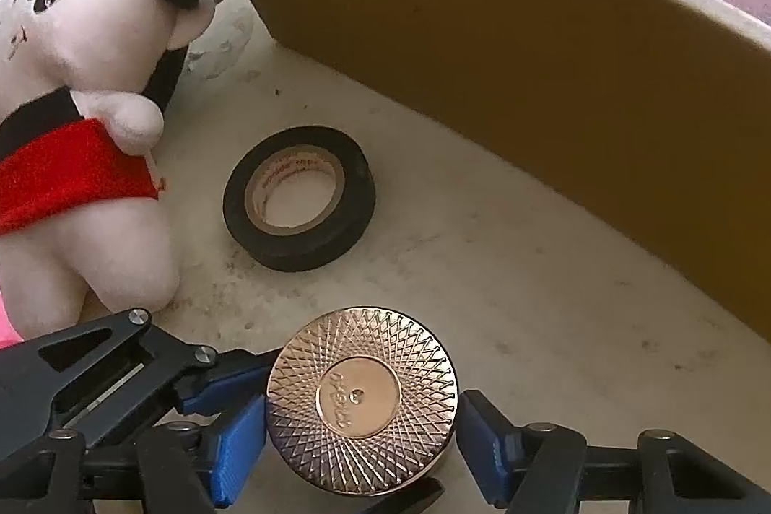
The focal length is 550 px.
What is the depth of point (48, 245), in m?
0.198
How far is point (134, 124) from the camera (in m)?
0.194
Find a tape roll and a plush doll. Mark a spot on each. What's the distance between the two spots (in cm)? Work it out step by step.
Tape roll: at (302, 149), depth ≈ 22.7 cm
Plush doll: at (70, 63), depth ≈ 19.8 cm
Gap in the image plane ≈ 10.6 cm
Depth gap = 22.7 - 19.8 = 2.9 cm
Total distance = √(gap in the image plane² + depth gap²) = √(10.6² + 2.9²) = 11.0 cm
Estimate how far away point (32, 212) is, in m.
0.188
